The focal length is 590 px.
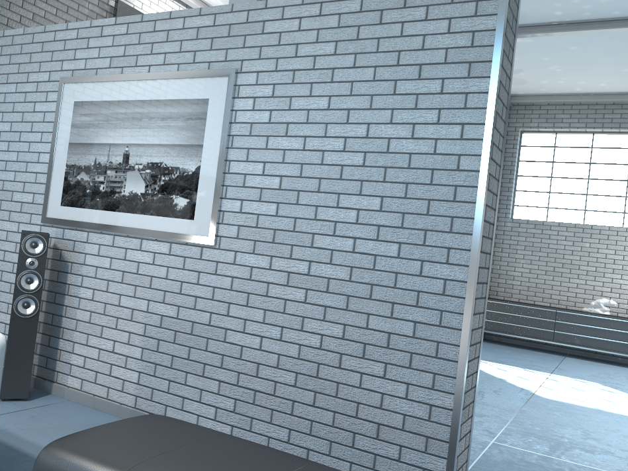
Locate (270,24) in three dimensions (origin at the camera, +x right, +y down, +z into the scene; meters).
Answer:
(-0.24, -1.17, 3.25)

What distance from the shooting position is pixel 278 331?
3078 millimetres

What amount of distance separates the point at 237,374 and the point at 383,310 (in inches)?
36.1

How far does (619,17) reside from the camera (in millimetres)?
6300

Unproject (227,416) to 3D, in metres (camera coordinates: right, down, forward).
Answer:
(-0.47, 0.98, 3.19)

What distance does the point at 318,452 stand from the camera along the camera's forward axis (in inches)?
115

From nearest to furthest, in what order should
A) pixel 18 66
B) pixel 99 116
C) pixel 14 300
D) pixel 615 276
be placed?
pixel 14 300 < pixel 99 116 < pixel 18 66 < pixel 615 276

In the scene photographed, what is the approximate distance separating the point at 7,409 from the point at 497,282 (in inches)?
309

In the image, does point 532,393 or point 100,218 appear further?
point 532,393

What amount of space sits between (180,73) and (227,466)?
2336 millimetres

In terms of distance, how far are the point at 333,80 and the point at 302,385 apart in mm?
1577

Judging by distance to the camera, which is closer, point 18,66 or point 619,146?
point 18,66

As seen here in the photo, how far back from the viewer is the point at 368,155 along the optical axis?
2.91 metres

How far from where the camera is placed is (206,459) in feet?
6.97

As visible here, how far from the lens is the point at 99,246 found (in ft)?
12.3

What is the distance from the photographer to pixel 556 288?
922cm

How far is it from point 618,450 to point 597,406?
146cm

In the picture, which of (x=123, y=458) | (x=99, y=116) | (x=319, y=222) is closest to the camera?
(x=123, y=458)

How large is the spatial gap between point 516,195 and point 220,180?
758cm

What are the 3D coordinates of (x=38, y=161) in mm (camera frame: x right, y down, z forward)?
(-1923, -520, 4092)

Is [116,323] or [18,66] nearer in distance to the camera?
[116,323]

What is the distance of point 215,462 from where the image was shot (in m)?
2.10

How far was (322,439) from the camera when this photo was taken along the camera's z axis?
2.91 metres
